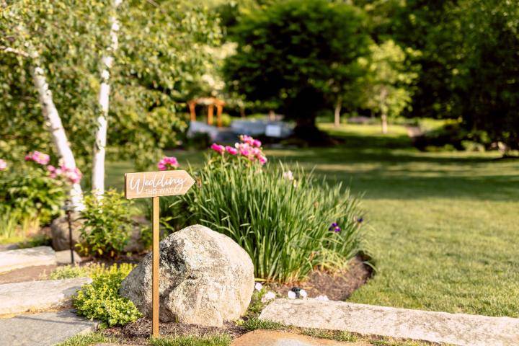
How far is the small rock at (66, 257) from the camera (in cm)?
614.5
